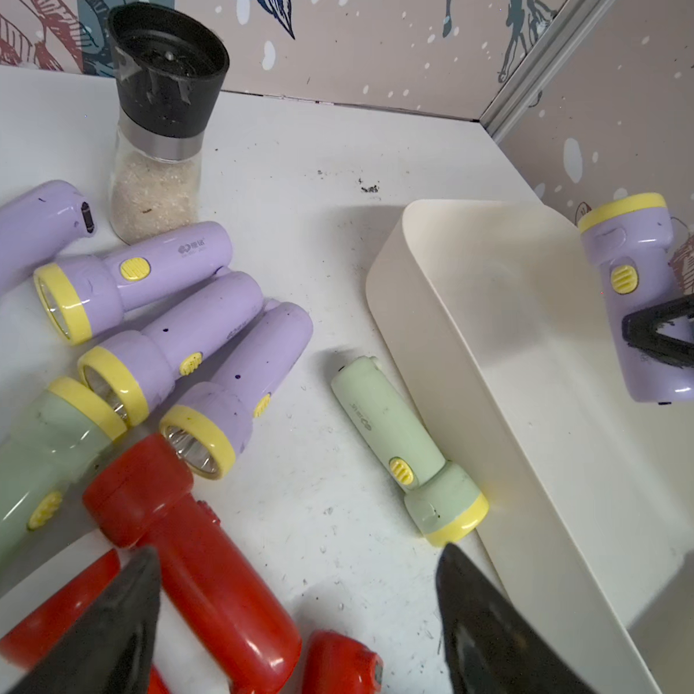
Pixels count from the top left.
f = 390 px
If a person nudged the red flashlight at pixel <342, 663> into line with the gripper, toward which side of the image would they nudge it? left
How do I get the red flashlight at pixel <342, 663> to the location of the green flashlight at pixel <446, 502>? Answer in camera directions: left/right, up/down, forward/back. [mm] 69 mm to the right, 51 mm up, 51 mm forward
